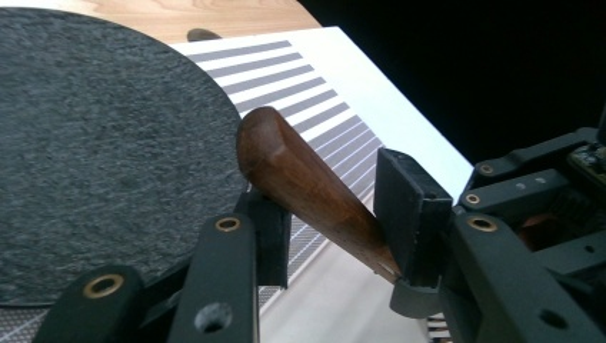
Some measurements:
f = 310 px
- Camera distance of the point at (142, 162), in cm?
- 20.8 cm.
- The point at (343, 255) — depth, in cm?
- 25.8 cm.
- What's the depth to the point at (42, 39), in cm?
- 21.2 cm.
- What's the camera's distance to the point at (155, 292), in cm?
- 6.7 cm.
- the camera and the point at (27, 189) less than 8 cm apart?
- No.
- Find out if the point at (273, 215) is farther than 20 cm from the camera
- No.
